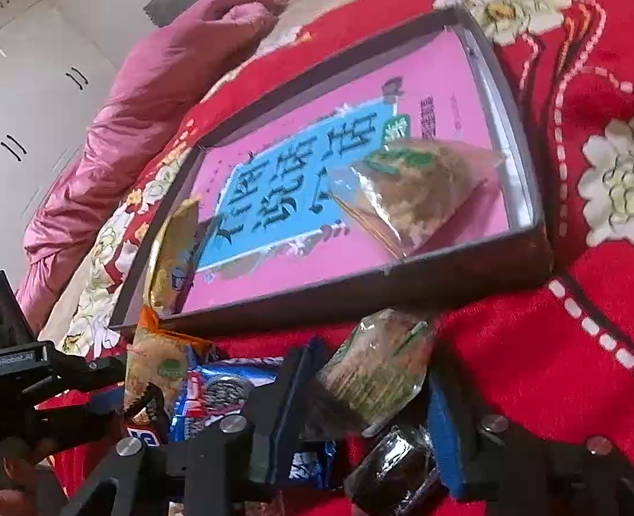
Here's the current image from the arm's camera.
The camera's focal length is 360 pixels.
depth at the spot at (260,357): 6.3 in
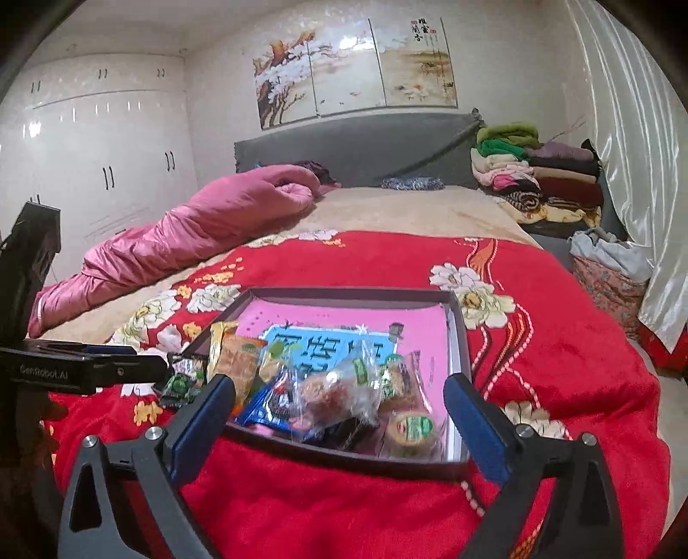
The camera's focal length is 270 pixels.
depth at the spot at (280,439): 6.6 in
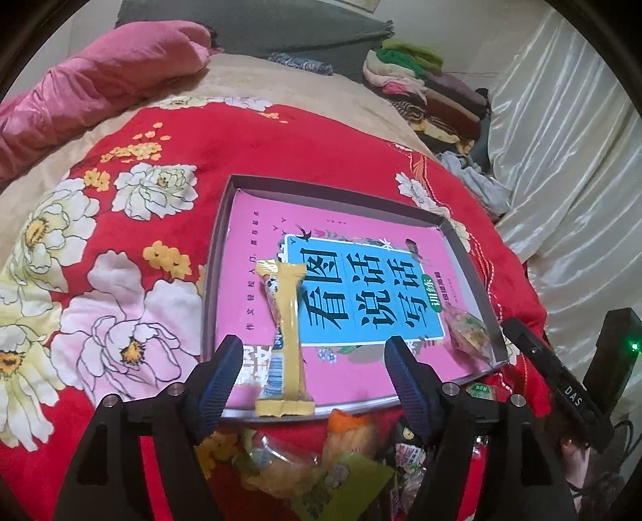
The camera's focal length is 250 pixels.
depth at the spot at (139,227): 6.9 in
